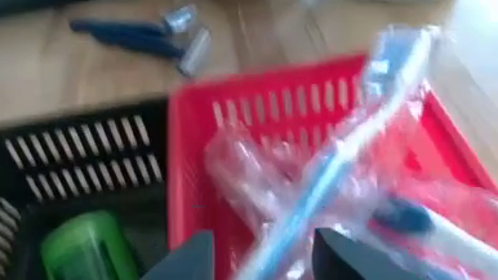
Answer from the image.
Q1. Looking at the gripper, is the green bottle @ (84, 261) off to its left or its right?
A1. left

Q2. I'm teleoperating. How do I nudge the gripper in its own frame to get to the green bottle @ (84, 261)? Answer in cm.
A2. left by 7.4 cm; down by 4.5 cm; forward by 6.0 cm

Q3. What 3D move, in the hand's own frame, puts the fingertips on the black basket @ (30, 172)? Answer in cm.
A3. left by 11.8 cm; down by 2.3 cm; forward by 11.3 cm

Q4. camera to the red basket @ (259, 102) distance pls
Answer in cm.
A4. 20.9 cm

